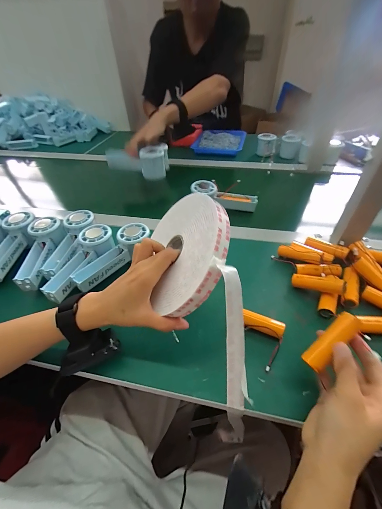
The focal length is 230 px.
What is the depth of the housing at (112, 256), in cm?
39.7
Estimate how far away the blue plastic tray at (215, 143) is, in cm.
85.5
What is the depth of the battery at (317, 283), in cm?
34.9
